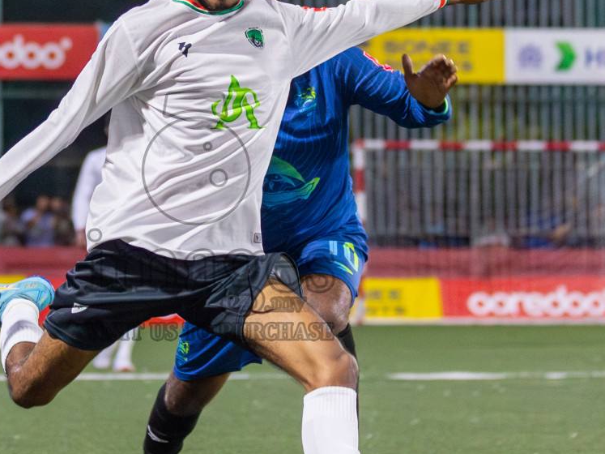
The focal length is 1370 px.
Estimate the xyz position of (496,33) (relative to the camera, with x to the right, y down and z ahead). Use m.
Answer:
(2.64, -2.64, 18.97)

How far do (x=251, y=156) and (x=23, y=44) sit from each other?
15298mm

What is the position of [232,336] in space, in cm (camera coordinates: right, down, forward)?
(-20, 31, 388)

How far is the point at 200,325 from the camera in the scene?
13.0 feet

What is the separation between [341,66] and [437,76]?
0.79 meters

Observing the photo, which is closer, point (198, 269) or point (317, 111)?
point (198, 269)

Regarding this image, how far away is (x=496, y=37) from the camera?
1898 cm

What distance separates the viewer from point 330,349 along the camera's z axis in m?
3.90

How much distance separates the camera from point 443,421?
26.8 feet

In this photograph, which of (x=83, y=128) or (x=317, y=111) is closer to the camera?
(x=83, y=128)

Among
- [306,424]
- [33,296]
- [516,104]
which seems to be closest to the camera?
[306,424]

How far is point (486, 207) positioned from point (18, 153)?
48.3 ft

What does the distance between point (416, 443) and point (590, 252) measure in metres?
11.2

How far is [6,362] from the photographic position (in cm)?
429

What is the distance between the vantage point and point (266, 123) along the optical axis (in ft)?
13.1

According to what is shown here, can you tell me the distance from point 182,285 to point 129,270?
0.16 meters

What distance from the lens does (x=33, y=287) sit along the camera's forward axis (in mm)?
4684

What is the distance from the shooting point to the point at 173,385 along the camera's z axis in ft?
16.0

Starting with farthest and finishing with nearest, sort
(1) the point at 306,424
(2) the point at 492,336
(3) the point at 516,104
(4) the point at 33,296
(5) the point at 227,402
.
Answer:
(3) the point at 516,104
(2) the point at 492,336
(5) the point at 227,402
(4) the point at 33,296
(1) the point at 306,424

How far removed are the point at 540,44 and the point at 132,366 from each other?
30.7 feet

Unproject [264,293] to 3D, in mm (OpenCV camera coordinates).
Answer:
(-108, 189, 3880)

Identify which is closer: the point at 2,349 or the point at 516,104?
the point at 2,349

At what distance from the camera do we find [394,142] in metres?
18.0
